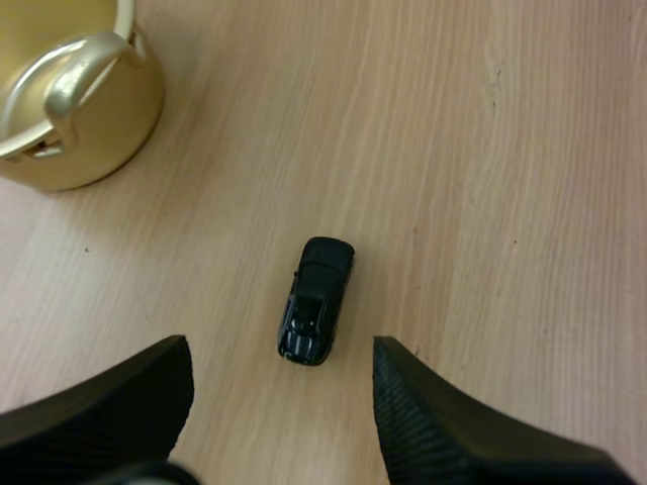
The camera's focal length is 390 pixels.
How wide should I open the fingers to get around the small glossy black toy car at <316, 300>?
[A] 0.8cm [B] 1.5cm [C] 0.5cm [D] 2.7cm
[D]
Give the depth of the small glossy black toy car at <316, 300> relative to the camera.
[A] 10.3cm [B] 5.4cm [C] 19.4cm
[C]
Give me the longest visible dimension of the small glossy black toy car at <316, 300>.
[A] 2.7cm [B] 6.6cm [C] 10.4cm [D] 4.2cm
[B]
